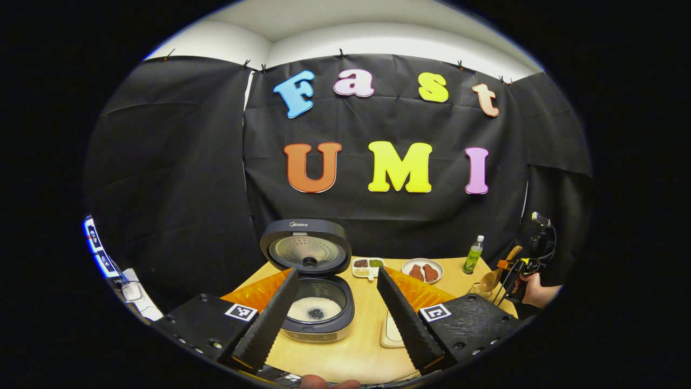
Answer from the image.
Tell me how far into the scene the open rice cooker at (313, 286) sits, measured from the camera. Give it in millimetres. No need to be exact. 451 mm
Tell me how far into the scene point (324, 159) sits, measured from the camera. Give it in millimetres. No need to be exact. 882 mm
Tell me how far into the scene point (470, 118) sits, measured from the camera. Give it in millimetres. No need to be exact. 685 mm
